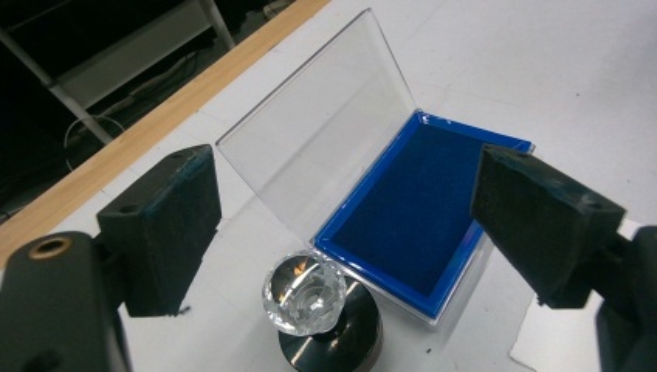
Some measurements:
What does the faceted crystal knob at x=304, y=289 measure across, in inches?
Around 1.3 in
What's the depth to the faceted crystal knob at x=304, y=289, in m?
Around 0.133 m
